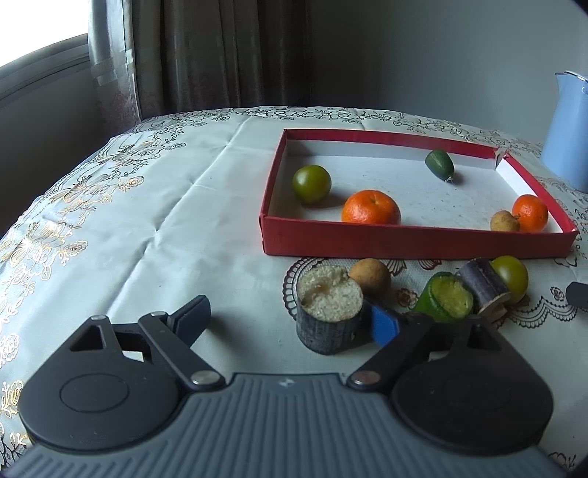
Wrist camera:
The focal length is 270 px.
depth of the spot at pixel 502,362
(A) 1.1 centimetres
(B) 5.3 centimetres
(C) 0.5 centimetres
(D) 2.4 centimetres
-> (B) 5.3 centimetres
Distance of the brown longan seen at 369,274 from the lens?
(A) 31.1 centimetres
(B) 14.7 centimetres
(C) 7.0 centimetres
(D) 65.8 centimetres
-> (B) 14.7 centimetres
What's the 3D distance the red tray seen at 415,241 to the dark green fruit seen at 439,164?
(A) 46.5 centimetres
(B) 26.9 centimetres
(C) 15.5 centimetres
-> (C) 15.5 centimetres
For this image, determine the depth of the yellow-green fruit seen at 511,272.
(A) 13.6 centimetres
(B) 6.4 centimetres
-> (A) 13.6 centimetres
Give me the range from the camera to the spot at pixel 303,354.
(A) 6.9 centimetres
(B) 27.3 centimetres
(C) 13.7 centimetres
(D) 54.2 centimetres
-> (C) 13.7 centimetres
Range to the red tray seen at 415,241?
(A) 17.1 centimetres
(B) 35.2 centimetres
(C) 8.3 centimetres
(D) 4.0 centimetres
-> (A) 17.1 centimetres
Tell me the distance from the camera to the dark green fruit seen at 439,164.
(A) 12.5 centimetres
(B) 58.2 centimetres
(C) 5.8 centimetres
(D) 27.0 centimetres
-> (D) 27.0 centimetres
Which object, the dark-barked sugarcane stump seen at 328,313 or the spot at pixel 216,136, has more distance to the camera?
(A) the spot at pixel 216,136
(B) the dark-barked sugarcane stump seen at 328,313
-> (A) the spot at pixel 216,136
